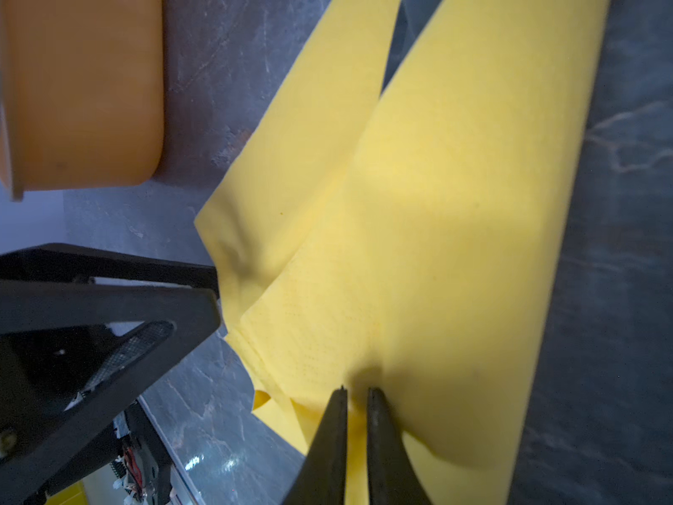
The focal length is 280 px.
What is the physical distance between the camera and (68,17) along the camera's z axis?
0.14 m

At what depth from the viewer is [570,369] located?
0.207ft

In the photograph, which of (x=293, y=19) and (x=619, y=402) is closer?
(x=619, y=402)

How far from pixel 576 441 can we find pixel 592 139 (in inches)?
2.55

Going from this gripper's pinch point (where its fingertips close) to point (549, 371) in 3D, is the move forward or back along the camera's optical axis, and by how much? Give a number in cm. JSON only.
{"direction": "back", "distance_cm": 3.0}

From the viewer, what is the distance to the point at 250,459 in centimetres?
16.9

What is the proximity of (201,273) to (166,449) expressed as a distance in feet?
0.68

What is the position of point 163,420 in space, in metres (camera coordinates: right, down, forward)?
(-0.147, 0.134, 0.260)

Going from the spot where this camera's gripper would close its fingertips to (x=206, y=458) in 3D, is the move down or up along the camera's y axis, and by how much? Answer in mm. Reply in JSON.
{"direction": "down", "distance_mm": 86}

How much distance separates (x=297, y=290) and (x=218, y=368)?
107 mm

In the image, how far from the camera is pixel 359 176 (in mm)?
86

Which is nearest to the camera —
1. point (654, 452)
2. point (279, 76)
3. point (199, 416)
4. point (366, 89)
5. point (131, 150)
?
point (654, 452)

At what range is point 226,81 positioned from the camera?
0.14 metres

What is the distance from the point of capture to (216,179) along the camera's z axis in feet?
0.50

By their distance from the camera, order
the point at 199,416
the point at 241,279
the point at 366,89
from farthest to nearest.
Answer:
the point at 199,416
the point at 241,279
the point at 366,89

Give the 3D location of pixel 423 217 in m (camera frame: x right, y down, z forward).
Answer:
(0.023, -0.009, 0.073)

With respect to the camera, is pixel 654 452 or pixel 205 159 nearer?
pixel 654 452

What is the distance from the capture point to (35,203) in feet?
1.45

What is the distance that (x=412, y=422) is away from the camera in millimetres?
85

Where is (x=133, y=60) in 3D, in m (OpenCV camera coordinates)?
(-0.110, -0.098, 0.160)

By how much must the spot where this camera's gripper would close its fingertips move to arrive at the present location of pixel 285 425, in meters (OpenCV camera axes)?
(-0.027, 0.020, 0.027)

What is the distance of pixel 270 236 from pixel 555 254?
101 mm

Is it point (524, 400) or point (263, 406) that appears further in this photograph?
point (263, 406)

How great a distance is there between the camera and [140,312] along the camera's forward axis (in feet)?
0.34

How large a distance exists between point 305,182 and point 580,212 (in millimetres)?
83

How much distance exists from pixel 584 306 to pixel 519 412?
30mm

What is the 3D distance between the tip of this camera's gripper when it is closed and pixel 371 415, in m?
0.02
